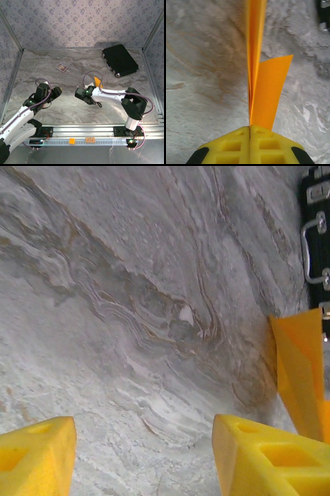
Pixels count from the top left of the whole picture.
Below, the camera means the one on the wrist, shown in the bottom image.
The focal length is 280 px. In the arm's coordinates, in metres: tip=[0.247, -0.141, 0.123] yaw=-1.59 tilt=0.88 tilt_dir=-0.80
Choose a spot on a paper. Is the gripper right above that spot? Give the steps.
Paper: at (299, 361)
Going straight down, the gripper lands at: (30, 398)
Offset right in the image ≈ 0.310 m
Offset up in the image ≈ 0.024 m
Image right, in the arm's axes = (cos(yaw), sin(yaw)) = (cos(-1.59), sin(-1.59)) = (-0.019, -1.000)
Image up, in the arm's axes = (-sin(yaw), cos(yaw)) = (1.000, -0.019)
Move = offset right × image right + offset up × image up = 0.310 × (-0.019, -1.000) + 0.024 × (1.000, -0.019) = (0.018, -0.310) m
Target = tip + move = (0.247, -0.141) + (0.018, -0.310) = (0.265, -0.451) m
Distance to move = √(0.018² + (-0.310)²) = 0.311 m
Lined up (within 0.02 m)? 0.311 ≥ 0.02, so no
